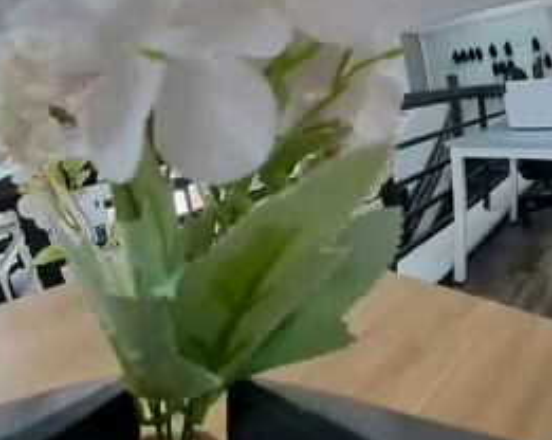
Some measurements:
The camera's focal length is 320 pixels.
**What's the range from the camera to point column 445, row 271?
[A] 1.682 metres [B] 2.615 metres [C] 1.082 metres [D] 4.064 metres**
[A] 1.682 metres

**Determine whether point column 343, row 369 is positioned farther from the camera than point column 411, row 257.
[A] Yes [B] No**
[B] No

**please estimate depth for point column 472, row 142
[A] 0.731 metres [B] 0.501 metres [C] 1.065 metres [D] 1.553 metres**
[D] 1.553 metres

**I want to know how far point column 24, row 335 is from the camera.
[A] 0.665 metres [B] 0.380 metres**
[B] 0.380 metres

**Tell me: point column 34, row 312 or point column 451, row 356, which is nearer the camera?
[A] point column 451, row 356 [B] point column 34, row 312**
[A] point column 451, row 356

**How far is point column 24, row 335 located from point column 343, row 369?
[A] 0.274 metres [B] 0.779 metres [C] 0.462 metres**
[C] 0.462 metres

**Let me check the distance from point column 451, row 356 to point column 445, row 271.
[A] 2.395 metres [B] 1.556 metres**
[B] 1.556 metres

